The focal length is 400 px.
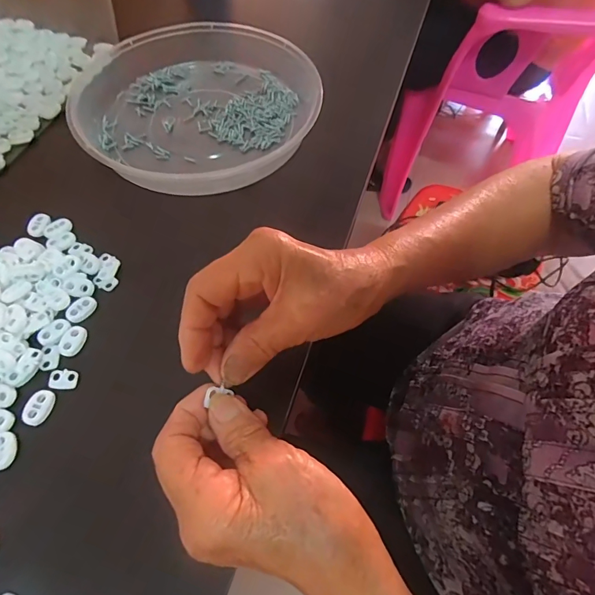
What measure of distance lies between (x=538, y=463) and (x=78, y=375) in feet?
0.970

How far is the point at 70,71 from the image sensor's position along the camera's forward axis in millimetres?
455

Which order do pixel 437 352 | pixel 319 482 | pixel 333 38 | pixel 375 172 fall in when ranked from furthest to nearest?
pixel 375 172
pixel 333 38
pixel 437 352
pixel 319 482

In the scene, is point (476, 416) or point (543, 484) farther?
point (476, 416)

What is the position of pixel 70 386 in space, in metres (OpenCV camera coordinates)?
(-0.154, 0.060, 0.273)

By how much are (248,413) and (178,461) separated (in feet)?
0.152

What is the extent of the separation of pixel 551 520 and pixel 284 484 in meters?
0.155

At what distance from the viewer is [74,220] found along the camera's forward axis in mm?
347

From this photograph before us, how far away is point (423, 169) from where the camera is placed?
1616 mm

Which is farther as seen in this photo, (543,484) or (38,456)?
(38,456)

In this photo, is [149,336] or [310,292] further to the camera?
[149,336]

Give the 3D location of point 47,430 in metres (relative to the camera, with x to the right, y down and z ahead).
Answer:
(-0.161, 0.085, 0.261)

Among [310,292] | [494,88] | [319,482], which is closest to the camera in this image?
[319,482]

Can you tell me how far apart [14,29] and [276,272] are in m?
0.548

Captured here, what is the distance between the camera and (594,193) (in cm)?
26.0

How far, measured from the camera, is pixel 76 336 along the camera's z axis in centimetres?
29.0

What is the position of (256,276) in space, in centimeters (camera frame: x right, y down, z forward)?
(-2.1, -1.0, 20.4)

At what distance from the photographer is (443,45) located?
101.7 centimetres

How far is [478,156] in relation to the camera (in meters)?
1.603

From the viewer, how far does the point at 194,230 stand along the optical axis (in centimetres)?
35.4

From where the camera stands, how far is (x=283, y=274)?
0.208 meters

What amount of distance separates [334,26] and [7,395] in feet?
2.530

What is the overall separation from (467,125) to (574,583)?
5.879ft
